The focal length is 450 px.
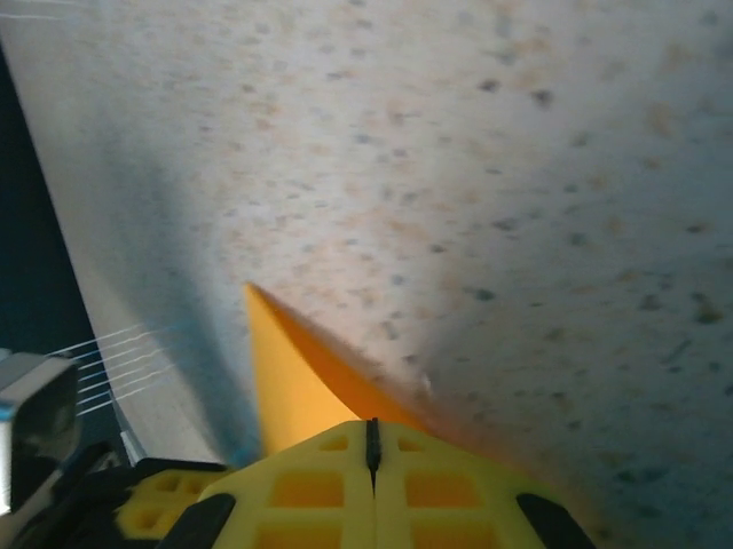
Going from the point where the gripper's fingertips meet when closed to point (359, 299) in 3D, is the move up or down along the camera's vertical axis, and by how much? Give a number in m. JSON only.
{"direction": "up", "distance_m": 0.030}

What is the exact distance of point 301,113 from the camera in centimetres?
9.9

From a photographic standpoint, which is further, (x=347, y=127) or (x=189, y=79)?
(x=189, y=79)

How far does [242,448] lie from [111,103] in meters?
0.180

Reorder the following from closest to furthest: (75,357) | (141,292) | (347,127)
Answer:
1. (347,127)
2. (141,292)
3. (75,357)

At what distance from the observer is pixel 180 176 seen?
0.564 feet

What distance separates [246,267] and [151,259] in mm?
124

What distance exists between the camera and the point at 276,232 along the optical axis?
124mm

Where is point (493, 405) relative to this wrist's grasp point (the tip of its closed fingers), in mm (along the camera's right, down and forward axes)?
(21, -12, -13)

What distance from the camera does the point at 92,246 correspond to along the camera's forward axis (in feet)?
1.325

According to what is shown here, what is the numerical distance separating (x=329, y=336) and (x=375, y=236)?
38mm

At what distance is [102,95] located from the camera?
0.227 metres

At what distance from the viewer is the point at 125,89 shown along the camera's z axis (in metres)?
0.194

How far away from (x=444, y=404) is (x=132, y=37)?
0.577ft

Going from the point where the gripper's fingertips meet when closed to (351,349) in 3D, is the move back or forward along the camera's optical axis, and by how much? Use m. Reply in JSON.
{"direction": "forward", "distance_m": 0.019}

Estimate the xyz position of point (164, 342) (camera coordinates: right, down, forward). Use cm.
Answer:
(-12.8, 4.0, 28.1)

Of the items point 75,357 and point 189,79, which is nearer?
point 189,79

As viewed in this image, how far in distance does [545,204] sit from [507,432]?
4.2 centimetres

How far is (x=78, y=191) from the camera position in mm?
377

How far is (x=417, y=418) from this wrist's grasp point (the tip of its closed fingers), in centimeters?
1.2

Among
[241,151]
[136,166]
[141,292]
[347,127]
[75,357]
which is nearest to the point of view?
[347,127]

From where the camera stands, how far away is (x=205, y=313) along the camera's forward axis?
0.196 meters

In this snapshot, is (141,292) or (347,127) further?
(141,292)

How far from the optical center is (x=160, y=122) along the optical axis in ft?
0.562

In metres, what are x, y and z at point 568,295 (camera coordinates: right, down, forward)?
(0.028, 0.002, 0.063)

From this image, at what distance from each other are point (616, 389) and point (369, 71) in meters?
0.065

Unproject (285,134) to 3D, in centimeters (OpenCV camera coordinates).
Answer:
(-2.0, -3.5, 10.7)
